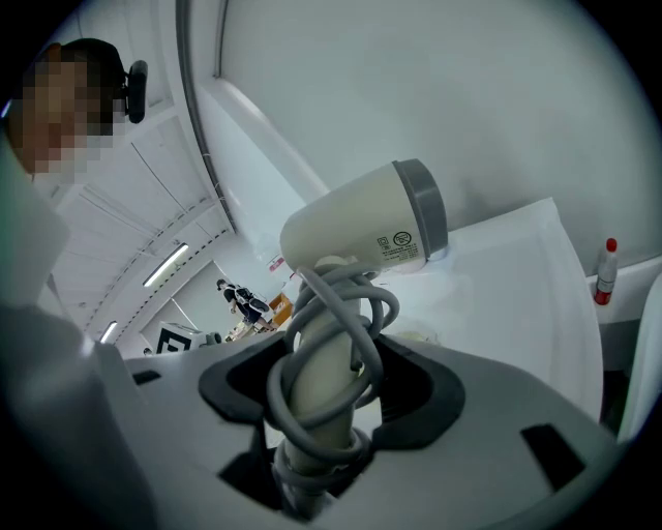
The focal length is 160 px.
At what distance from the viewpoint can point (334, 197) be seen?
0.377 ft

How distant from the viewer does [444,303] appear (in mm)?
367

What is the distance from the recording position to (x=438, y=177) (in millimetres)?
408

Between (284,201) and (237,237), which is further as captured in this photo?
(237,237)

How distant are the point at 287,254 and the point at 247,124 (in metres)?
1.092

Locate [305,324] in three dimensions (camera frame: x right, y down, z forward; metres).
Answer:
(-0.015, 0.042, 0.097)

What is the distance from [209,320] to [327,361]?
5169 mm

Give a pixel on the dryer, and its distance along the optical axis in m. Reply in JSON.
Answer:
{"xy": [362, 228], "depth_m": 0.108}

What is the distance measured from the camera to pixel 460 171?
342 mm

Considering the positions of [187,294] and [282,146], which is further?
[187,294]

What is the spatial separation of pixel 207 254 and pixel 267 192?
4164 mm

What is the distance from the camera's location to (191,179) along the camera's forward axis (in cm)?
178.1

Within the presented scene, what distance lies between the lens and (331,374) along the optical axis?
8.0 cm

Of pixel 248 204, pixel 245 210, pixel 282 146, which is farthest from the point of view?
pixel 245 210

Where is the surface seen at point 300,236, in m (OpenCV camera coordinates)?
(-0.022, -0.018, 0.121)

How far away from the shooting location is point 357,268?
0.332 feet

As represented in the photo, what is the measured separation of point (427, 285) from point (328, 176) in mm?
689

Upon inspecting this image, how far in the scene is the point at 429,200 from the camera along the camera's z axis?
9.5cm
